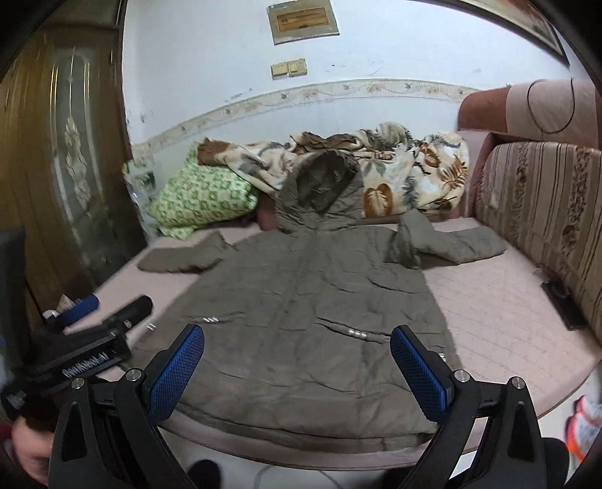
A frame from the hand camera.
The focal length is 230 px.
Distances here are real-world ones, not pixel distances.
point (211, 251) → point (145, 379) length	22.3in
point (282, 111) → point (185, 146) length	22.7in
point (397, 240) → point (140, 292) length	27.5in
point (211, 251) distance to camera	23.6in
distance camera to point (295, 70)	32.4in
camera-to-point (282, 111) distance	36.7in
